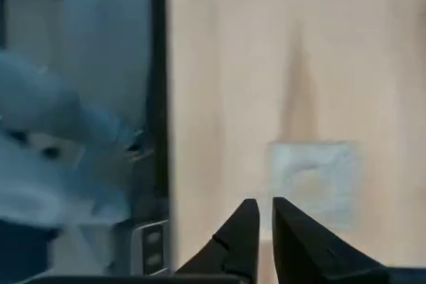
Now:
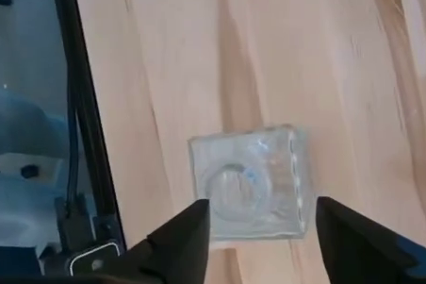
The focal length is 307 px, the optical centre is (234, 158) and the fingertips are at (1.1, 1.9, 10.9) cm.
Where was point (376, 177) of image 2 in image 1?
[408, 198]
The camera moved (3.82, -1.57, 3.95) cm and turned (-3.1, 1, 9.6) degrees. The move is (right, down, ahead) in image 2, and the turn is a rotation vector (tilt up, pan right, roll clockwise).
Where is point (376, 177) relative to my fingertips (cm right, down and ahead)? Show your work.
Match in image 1: (408, 198)
Lens distortion: small
Corrected for the turn = (408, 198) rotated by (3.1, -1, -9.6) degrees = (403, 152)
Parallax in x = 403 - 376 = 27 px
Pixels from centre = 403 - 234 = 169 px
Depth = (focal length * move right - pixels from centre * move ahead) / parallax = (307 * 3.82 - 169 * 3.95) / 27 = (1172.74 - 667.55) / 27 = 505.19 / 27 = 18.7 cm
Right of the camera = (x - centre x) * depth / focal length = (376 - 234) * 18.7 / 307 = 8.6 cm
Down from the camera = (y - centre y) * depth / focal length = (177 - 158) * 18.7 / 307 = 1.2 cm
From the fingertips = (right, down, depth) - fingertips = (8.6, 1.2, 18.7) - (1.1, 1.9, 10.9) = (7.5, -0.7, 7.8) cm
Between the fingers? no
